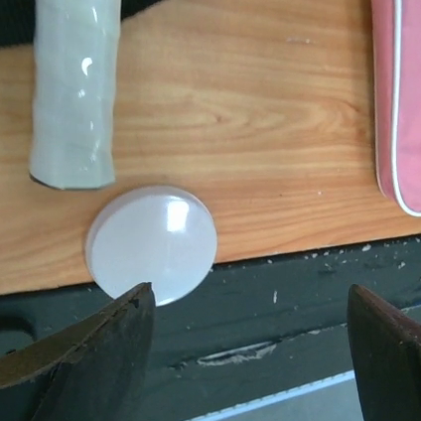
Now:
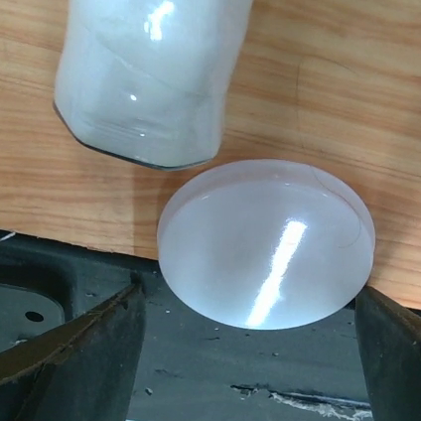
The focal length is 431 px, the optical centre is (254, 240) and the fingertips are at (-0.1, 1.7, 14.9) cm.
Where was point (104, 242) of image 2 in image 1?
[51, 280]
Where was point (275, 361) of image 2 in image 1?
[189, 334]
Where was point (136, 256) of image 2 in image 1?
[75, 283]
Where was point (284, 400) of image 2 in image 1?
[207, 363]
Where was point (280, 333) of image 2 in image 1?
[183, 307]
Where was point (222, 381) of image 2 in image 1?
[161, 365]
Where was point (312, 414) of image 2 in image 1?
[230, 366]
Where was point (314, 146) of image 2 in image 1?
[159, 174]
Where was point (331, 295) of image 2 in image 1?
[202, 261]
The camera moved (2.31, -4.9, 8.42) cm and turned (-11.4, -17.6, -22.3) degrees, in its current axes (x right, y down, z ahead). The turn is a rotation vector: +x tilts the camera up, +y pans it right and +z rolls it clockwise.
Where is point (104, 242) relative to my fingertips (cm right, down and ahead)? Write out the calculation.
Same point in image 1: (51, 280)
Lens distortion: small
Corrected for the turn = (51, 280) rotated by (11.4, 17.6, 22.3) degrees = (208, 146)
Disparity in x = 208 − 104 = 104 px
Pixels from centre = 208 − 254 = -46 px
Depth = (focal length × move right − pixels from centre × move ahead) ÷ disparity = (431 × 2.31 − (-46) × 8.42) ÷ 104 = (995.61 − (-387.32)) ÷ 104 = 1382.93 ÷ 104 = 13.3 cm
Right of the camera = (x − centre x) × depth ÷ focal length = (104 − 254) × 13.3 ÷ 431 = -4.6 cm
Down from the camera = (y − centre y) × depth ÷ focal length = (242 − 240) × 13.3 ÷ 431 = 0.1 cm
From the fingertips = (right, down, depth) − fingertips = (-4.6, 0.1, 13.3) − (-0.1, 1.7, 14.9) = (-4.5, -1.6, -1.6) cm
Would the fingertips close on that exact spot? no
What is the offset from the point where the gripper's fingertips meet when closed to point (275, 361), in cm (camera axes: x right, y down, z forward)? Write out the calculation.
Same point in image 1: (189, 334)
Lens distortion: small
Corrected for the turn = (189, 334) rotated by (11.4, 17.6, 22.3) degrees = (306, 243)
Disparity in y = 243 − 361 = -118 px
Pixels from centre = 243 − 240 = 3 px
Depth = (focal length × move down − pixels from centre × move ahead) ÷ disparity = (431 × (-4.9) − 3 × 8.42) ÷ (-118) = (-2111.9 − 25.26) ÷ (-118) = -2137.16 ÷ (-118) = 18.1 cm
Right of the camera = (x − centre x) × depth ÷ focal length = (275 − 254) × 18.1 ÷ 431 = 0.9 cm
Down from the camera = (y − centre y) × depth ÷ focal length = (361 − 240) × 18.1 ÷ 431 = 5.1 cm
From the fingertips = (right, down, depth) − fingertips = (0.9, 5.1, 18.1) − (-0.1, 1.7, 14.9) = (1.0, 3.4, 3.2) cm
Would the fingertips close on that exact spot? no
